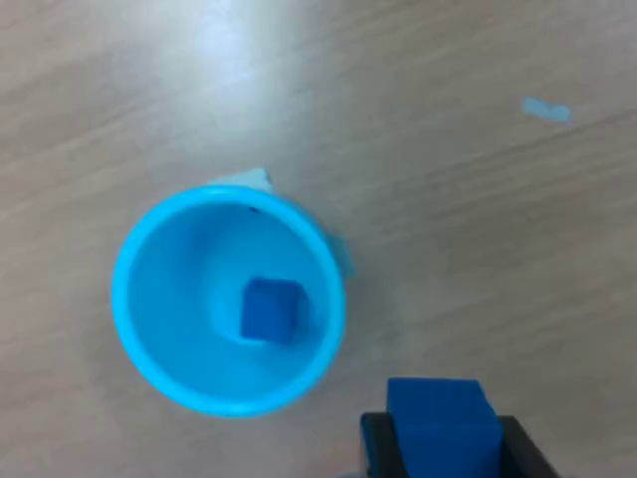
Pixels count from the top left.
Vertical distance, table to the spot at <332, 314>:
0.076 m
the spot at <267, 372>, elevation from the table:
0.050 m
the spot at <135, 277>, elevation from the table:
0.067 m
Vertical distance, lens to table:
0.319 m
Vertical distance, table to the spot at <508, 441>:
0.181 m
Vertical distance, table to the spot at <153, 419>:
0.000 m
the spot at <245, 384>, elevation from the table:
0.059 m
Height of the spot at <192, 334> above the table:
0.030 m
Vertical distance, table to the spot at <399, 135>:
0.000 m
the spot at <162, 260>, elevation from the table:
0.044 m
